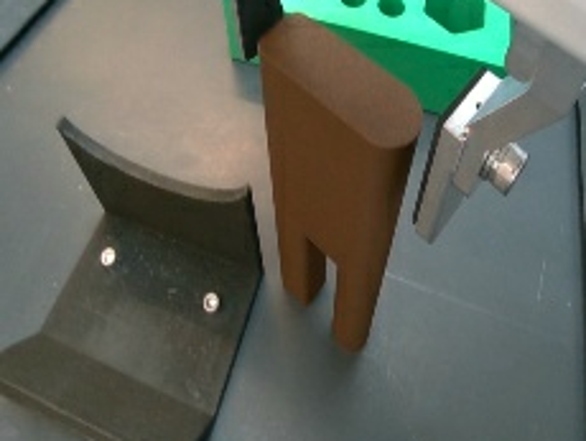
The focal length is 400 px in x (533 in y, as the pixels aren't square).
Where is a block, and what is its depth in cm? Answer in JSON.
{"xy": [342, 133], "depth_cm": 13.5}
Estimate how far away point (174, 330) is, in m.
0.24
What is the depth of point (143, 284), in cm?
25.7
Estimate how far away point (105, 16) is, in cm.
38.6
